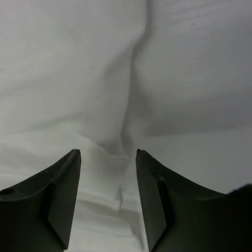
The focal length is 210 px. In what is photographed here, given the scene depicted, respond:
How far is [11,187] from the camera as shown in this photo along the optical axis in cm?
7.8

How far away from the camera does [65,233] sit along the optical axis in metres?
0.101

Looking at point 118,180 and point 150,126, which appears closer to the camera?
point 150,126

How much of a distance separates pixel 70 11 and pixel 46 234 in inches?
4.81

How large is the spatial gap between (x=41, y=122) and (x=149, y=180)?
10.3 centimetres

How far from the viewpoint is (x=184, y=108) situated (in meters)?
0.150

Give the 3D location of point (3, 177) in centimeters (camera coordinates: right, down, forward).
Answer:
(-11.7, 5.0, 18.8)

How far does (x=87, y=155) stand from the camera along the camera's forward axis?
17.2 cm

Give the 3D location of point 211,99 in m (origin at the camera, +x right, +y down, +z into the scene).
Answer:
(0.058, -0.018, 0.146)

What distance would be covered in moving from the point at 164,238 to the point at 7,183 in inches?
6.81

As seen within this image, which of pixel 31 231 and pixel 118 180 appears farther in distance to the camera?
pixel 118 180

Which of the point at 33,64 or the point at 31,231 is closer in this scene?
the point at 31,231

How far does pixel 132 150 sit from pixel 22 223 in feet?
0.395

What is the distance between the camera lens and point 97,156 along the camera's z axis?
0.172 meters

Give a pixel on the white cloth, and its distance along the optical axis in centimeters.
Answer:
[46,68], 14.1 centimeters

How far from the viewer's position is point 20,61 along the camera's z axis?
140 millimetres

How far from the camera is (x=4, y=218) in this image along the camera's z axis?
4.7cm

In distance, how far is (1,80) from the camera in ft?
0.479
